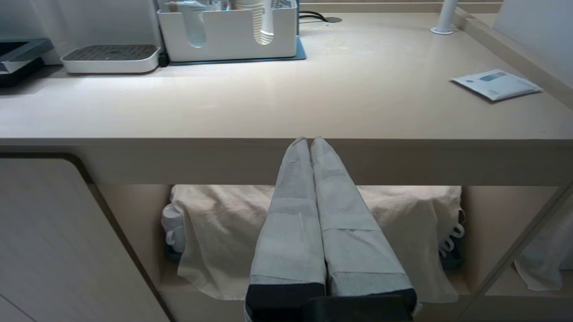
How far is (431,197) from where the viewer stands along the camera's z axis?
28.54 inches

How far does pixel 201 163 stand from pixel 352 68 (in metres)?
0.365

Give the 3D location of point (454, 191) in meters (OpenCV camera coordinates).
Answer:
(0.408, 0.075, 0.752)

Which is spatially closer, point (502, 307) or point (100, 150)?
point (100, 150)

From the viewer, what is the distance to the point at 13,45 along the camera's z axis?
60.4 cm

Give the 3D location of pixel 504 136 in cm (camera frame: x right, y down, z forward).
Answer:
(31.6, -3.6, 45.1)

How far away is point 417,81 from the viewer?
591 millimetres

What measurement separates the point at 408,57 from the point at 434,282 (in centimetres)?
54.1

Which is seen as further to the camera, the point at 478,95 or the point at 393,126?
the point at 478,95

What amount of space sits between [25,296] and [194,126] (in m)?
0.734

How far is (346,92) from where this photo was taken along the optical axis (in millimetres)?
559

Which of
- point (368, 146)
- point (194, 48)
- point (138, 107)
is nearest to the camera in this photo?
point (368, 146)

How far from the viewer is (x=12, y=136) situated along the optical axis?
18.00 inches

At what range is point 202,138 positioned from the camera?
45.1 cm

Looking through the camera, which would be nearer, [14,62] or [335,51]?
[14,62]

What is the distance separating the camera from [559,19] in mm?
575

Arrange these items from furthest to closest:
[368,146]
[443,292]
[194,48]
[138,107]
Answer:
[443,292], [194,48], [138,107], [368,146]

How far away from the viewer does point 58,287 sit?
744 mm

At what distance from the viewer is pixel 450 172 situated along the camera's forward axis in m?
0.487

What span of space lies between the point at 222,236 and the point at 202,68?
15.89 inches

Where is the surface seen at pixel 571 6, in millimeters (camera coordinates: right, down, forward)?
(500, -272, 553)

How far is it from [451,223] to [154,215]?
2.370ft

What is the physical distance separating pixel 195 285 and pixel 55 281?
0.328 meters
